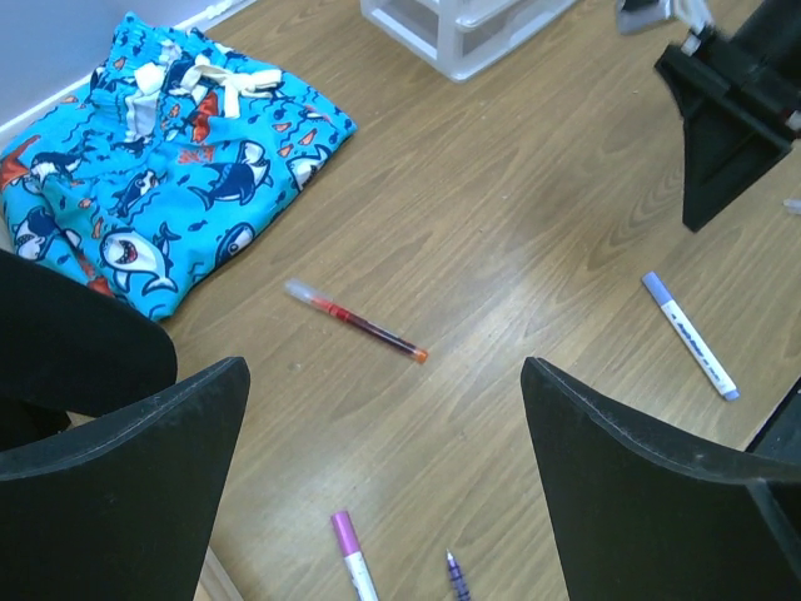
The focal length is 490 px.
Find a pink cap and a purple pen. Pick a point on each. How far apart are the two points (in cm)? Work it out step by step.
Pink cap: pixel (343, 526), depth ≈ 36.1 cm
Purple pen: pixel (457, 579), depth ≈ 34.6 cm
Gap in the image plane ≈ 8.9 cm
Depth gap = 36.1 - 34.6 = 1.5 cm
Straight-line distance = √(gap in the image plane² + depth gap²) = √(8.9² + 1.5²) = 9.0 cm
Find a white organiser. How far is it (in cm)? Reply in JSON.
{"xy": [459, 36], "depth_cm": 49.2}
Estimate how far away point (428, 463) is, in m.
0.385
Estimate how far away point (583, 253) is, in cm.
45.4
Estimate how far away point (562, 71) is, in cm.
54.3
